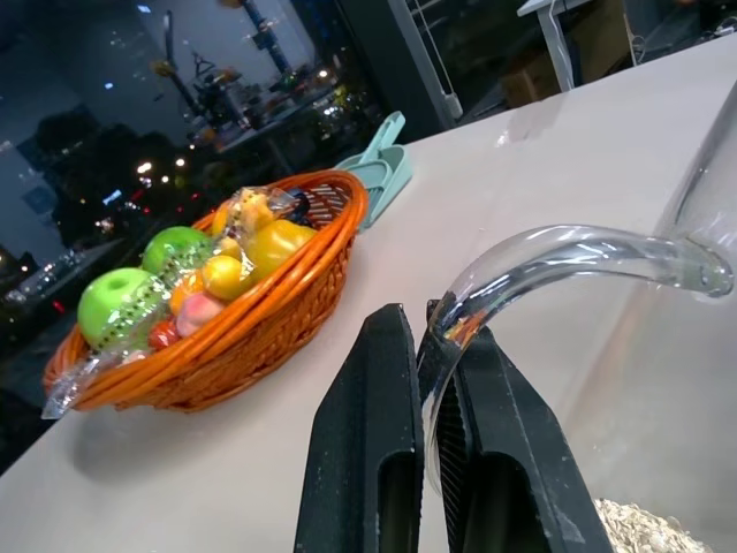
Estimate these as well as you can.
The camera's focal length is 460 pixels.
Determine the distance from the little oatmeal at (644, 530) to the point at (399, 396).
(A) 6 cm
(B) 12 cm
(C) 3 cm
(B) 12 cm
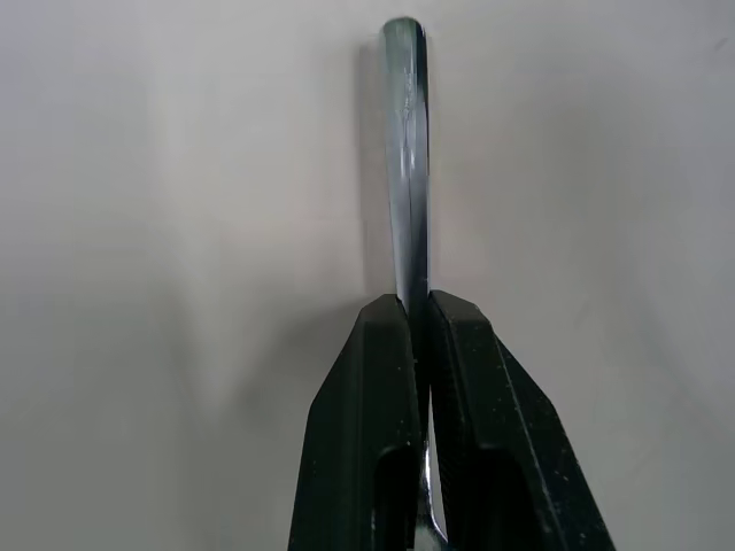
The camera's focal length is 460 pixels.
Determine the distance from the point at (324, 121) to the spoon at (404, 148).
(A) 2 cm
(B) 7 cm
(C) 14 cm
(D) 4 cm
(A) 2 cm
